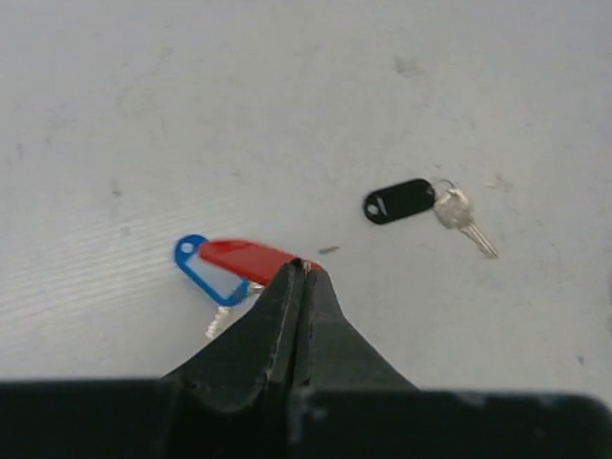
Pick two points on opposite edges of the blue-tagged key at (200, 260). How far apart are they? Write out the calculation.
True size ~ 4.8 cm
Endpoints: (179, 239), (239, 301)
Apparent size = sqrt((239 - 179)**2 + (301 - 239)**2) = 86 px
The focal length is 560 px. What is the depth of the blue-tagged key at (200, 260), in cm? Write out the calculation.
Distance from the camera = focal length * true size / apparent size = 560 * 4.8 / 86 = 31.3 cm
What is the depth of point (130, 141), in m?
0.310
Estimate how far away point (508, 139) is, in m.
0.370
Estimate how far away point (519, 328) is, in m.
0.355
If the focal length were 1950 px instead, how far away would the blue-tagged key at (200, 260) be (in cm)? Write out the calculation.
Distance from the camera = focal length * true size / apparent size = 1950 * 4.8 / 86 = 108.8 cm
